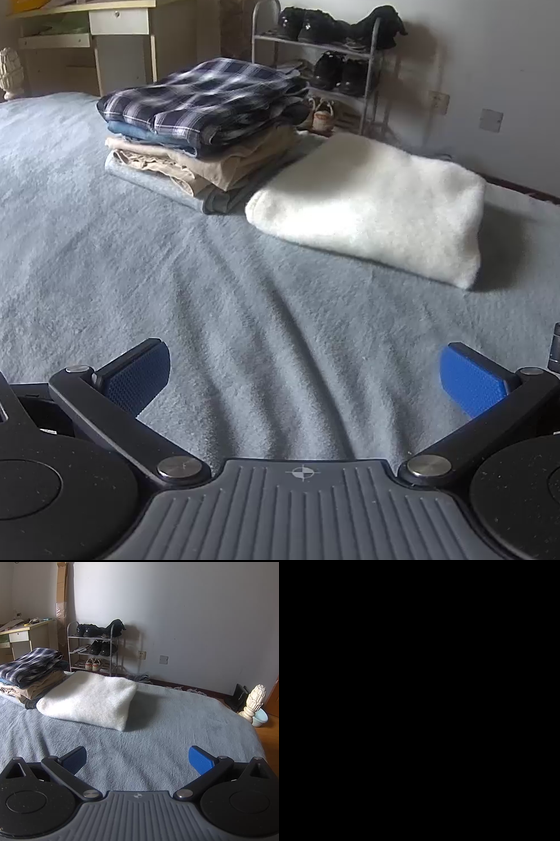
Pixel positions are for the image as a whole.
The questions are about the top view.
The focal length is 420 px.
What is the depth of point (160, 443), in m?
0.067
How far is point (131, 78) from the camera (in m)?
1.451
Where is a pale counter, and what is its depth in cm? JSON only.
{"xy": [117, 27], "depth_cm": 124.6}
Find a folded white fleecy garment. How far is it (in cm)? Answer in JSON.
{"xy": [377, 207], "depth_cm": 51.9}
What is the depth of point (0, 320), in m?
0.398
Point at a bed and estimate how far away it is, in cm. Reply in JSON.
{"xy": [22, 236], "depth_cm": 50.9}
